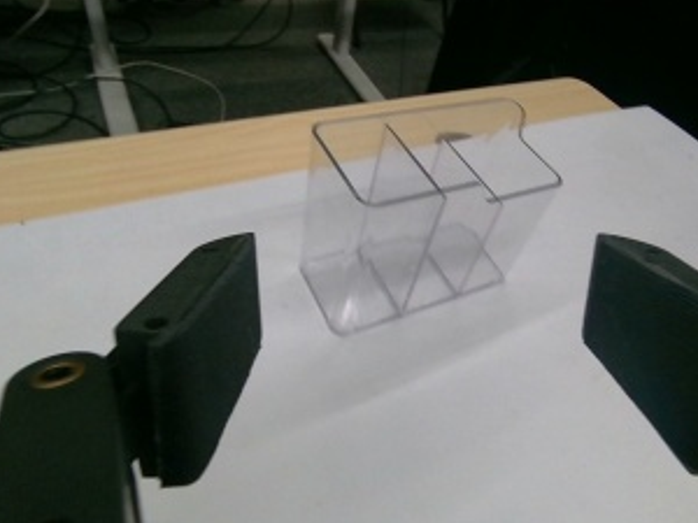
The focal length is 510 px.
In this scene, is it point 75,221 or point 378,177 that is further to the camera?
point 75,221

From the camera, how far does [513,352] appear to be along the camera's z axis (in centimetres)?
29.4

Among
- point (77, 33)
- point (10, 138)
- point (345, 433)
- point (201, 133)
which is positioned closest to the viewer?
point (345, 433)

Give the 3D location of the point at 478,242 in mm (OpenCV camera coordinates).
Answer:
(73, -10, 279)

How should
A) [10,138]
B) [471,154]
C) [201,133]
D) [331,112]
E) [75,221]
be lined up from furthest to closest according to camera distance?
[10,138] > [331,112] > [201,133] > [75,221] > [471,154]

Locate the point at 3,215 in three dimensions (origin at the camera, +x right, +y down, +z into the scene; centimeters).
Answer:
(-22.0, -3.0, 33.8)

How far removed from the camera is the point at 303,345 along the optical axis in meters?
0.280

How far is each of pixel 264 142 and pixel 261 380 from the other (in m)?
0.229

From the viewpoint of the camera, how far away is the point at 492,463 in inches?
9.75

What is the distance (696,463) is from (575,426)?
21.1 cm

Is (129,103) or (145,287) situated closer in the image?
(145,287)

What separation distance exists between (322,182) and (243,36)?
175.6 cm

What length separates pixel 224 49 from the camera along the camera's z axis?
1714 mm

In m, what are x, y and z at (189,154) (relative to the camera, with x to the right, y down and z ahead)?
(-0.123, -0.083, 0.401)

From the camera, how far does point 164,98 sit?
1.491 metres

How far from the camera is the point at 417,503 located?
0.760 ft

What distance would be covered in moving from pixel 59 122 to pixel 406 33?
125.9cm

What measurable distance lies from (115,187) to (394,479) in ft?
0.906

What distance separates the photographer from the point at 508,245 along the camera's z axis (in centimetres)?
29.6

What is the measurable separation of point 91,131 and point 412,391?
1363 mm

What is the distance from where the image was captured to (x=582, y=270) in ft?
1.140

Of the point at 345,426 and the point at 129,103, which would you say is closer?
the point at 345,426

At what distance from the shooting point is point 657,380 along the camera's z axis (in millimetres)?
84
